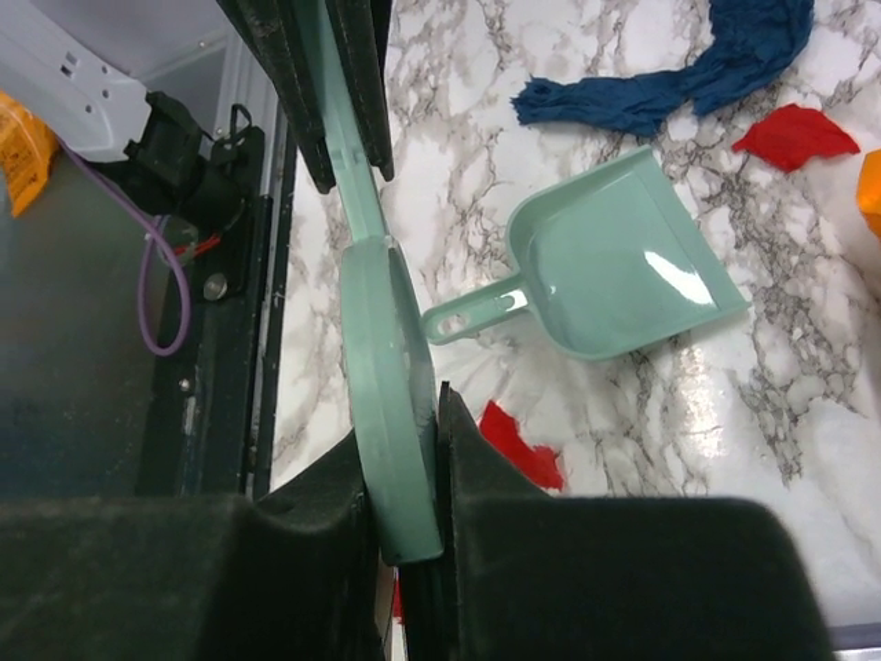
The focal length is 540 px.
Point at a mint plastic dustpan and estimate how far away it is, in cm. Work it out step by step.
Position in the image: (620, 274)
Endpoints: (532, 197), (604, 358)
Span in the image = sqrt((604 - 532)^2 + (358 - 197)^2) = 176 px
Physical span ≈ 13.1 cm
Distance = focal length * physical span / span in the image = 540 * 13.1 / 176 = 40.2 cm
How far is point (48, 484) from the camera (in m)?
0.56
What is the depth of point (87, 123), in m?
0.40
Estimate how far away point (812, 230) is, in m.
0.34
